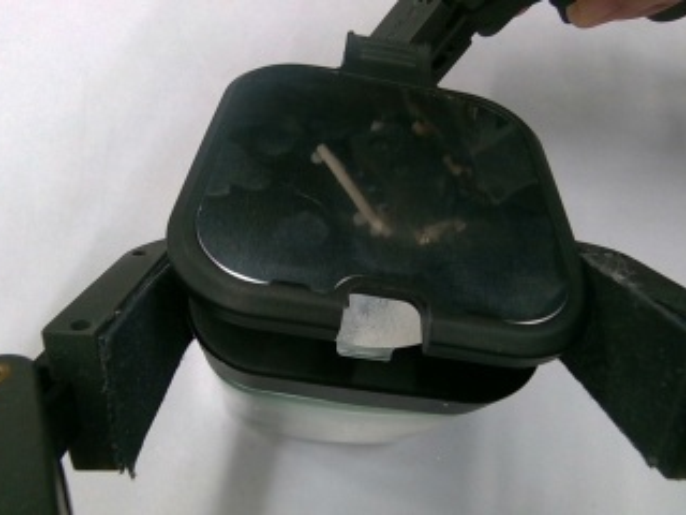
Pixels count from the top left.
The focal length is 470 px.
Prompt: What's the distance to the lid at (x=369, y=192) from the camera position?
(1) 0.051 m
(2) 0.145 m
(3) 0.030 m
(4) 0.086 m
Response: 4

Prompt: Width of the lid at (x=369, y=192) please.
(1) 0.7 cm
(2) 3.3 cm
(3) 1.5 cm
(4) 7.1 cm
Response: 4

